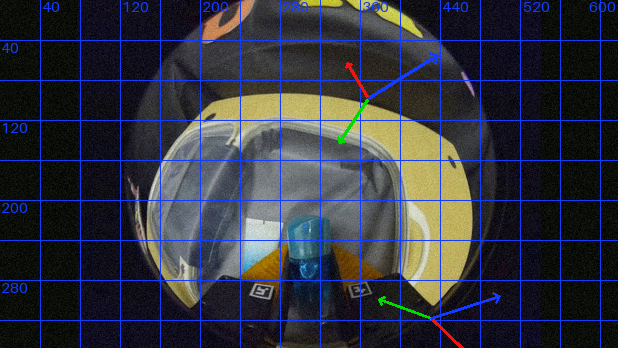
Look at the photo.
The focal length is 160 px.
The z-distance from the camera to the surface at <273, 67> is 0.360m.
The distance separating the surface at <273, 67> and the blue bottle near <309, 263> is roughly 0.562m.
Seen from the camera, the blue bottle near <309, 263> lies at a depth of 0.102m.
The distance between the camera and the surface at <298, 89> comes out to 0.426m.
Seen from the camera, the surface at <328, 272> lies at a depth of 0.098m.
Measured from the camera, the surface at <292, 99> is 0.387m away.
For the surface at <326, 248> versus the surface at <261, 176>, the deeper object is the surface at <261, 176>.
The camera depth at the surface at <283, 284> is 0.071m.
